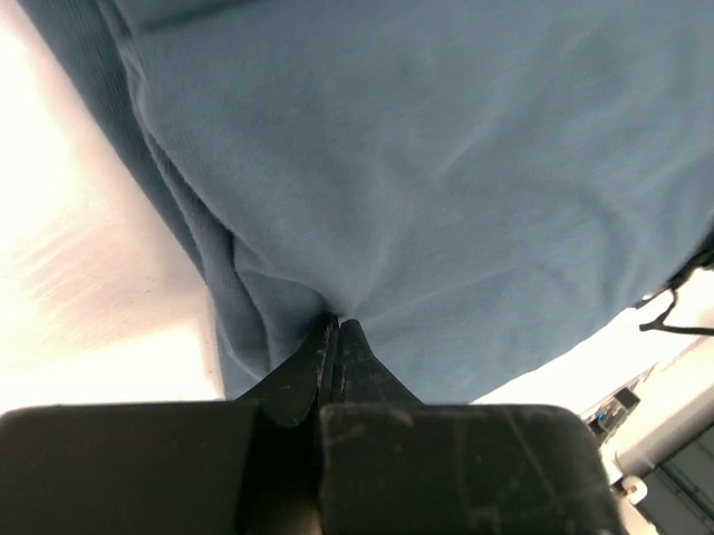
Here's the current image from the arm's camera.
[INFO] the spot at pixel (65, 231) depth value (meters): 0.106
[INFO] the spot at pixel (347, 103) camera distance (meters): 0.092
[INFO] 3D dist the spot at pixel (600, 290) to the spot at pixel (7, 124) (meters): 0.225
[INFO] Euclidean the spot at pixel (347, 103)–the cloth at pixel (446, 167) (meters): 0.040
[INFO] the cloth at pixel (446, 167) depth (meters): 0.121
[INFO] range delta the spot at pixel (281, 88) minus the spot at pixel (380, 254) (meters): -0.043
